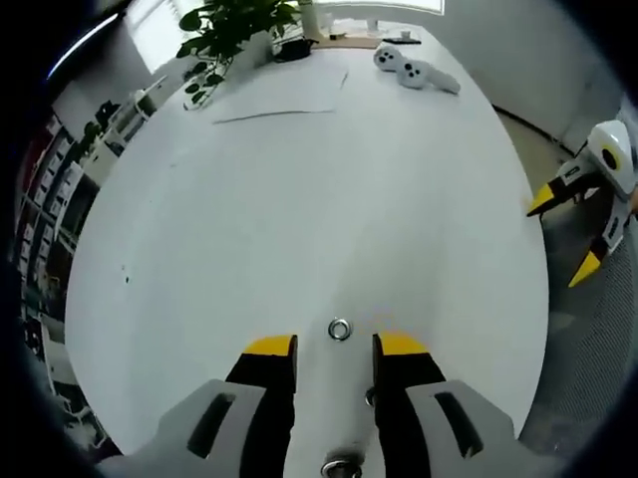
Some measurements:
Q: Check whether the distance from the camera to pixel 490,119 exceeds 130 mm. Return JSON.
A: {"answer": true}
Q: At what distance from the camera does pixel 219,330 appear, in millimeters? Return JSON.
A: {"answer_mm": 181}
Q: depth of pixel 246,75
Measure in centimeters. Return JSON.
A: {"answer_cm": 44.2}
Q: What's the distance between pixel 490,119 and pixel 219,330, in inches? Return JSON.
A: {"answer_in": 21.0}
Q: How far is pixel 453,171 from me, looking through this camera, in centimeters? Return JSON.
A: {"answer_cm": 22.2}
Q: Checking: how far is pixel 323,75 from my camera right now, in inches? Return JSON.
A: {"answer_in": 14.1}
